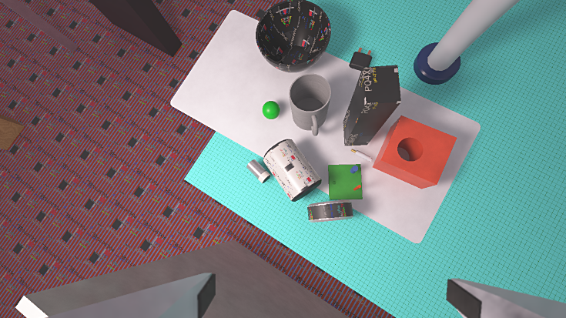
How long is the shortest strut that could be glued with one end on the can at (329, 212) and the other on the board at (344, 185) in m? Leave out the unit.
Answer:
0.007
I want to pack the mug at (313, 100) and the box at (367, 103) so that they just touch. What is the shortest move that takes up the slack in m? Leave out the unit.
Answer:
0.038
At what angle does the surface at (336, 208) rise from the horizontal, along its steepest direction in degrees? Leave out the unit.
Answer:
13
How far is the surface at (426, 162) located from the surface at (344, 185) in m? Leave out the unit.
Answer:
0.155
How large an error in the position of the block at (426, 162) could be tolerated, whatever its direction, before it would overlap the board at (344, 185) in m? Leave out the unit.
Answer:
0.025
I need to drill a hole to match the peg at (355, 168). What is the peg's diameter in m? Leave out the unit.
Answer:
0.012
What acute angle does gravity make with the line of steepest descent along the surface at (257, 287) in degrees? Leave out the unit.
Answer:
0
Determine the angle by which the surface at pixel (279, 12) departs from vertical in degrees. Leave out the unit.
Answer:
16
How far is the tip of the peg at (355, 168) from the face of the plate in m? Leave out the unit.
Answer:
0.025
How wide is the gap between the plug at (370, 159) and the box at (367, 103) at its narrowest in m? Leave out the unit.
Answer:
0.008
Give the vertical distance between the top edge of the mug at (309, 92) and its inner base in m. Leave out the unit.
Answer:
0.087
